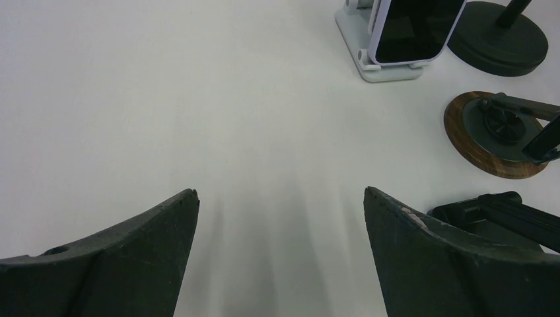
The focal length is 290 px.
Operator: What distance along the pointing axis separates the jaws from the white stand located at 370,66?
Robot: ~0.159 m
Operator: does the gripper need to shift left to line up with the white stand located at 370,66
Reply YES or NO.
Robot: NO
